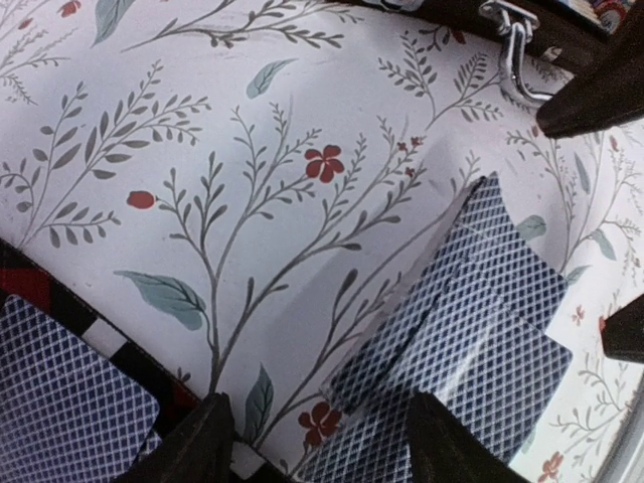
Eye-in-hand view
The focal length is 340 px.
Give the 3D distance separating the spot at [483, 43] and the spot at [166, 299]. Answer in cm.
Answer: 18.1 centimetres
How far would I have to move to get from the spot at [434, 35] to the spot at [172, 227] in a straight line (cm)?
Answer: 13.9 centimetres
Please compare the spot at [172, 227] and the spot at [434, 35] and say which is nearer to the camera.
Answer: The spot at [172, 227]
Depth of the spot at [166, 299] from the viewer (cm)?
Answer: 9.8 centimetres
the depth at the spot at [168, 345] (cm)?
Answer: 9.6 centimetres
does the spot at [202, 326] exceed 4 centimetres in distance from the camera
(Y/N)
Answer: Y
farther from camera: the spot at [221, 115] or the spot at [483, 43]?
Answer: The spot at [483, 43]
